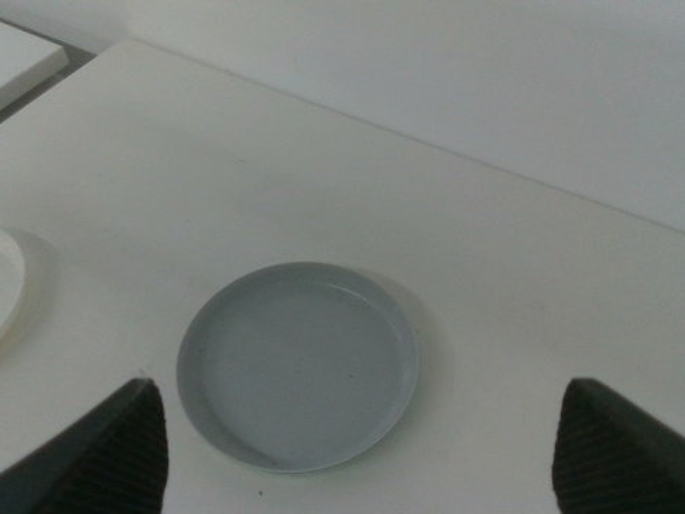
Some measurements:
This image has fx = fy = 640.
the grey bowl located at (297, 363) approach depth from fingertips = 35.4 centimeters
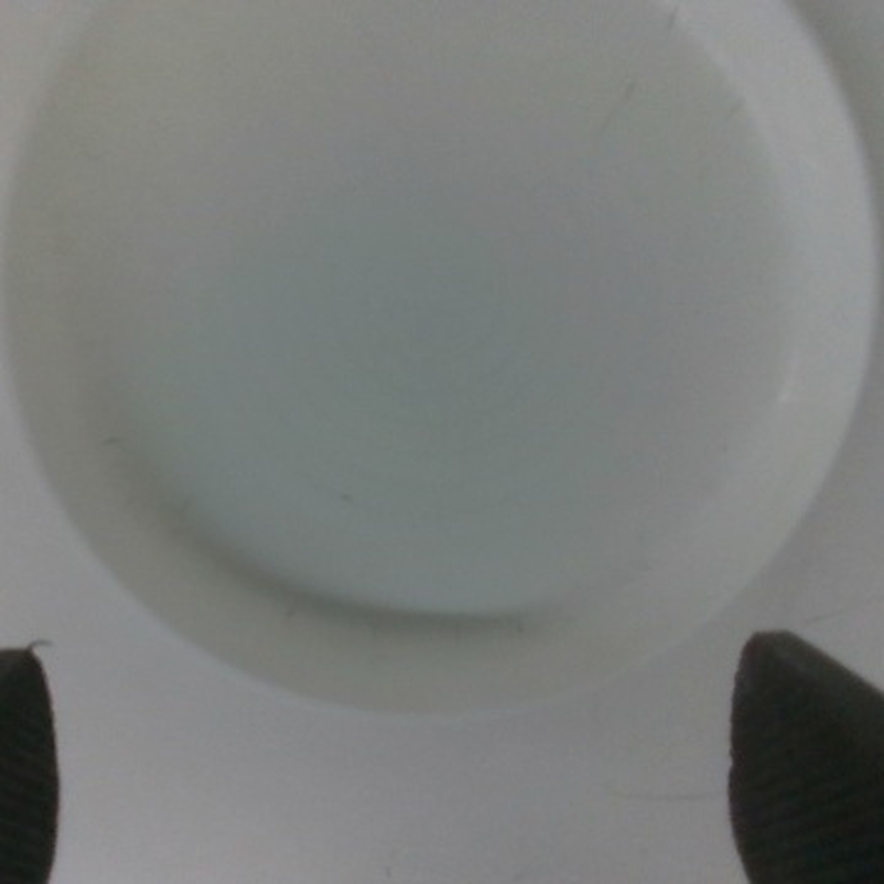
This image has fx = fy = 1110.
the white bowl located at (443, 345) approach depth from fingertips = 14.2 centimeters
